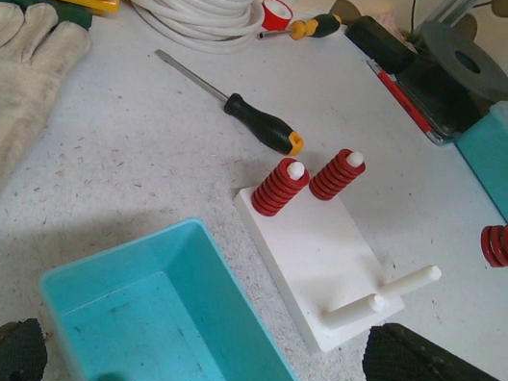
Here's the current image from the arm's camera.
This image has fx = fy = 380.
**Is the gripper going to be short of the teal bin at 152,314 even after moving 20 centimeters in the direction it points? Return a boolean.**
False

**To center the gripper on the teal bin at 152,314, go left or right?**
Left

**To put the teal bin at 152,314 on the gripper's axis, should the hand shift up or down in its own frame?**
Down

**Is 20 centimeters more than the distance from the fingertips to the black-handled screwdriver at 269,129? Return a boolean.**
False

